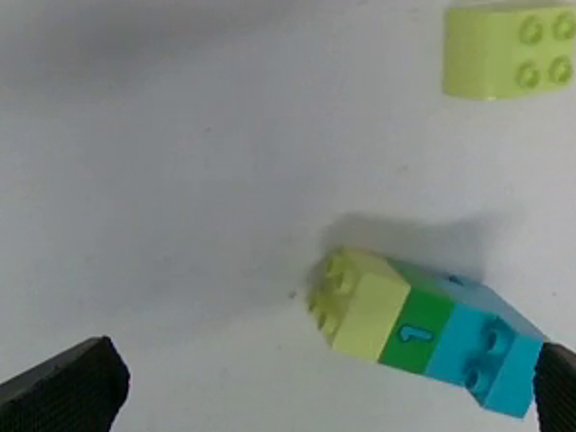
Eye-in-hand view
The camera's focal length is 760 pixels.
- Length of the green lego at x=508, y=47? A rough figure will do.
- about 0.05 metres
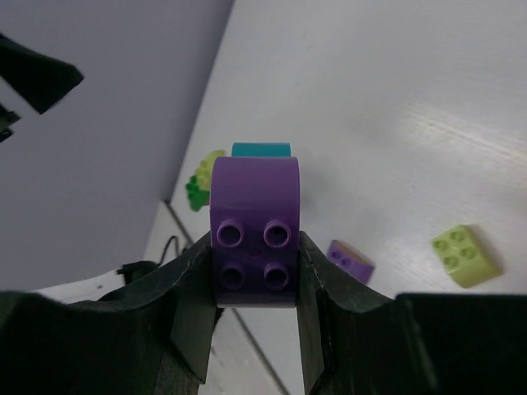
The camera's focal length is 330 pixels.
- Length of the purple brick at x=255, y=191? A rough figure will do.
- about 0.06 metres
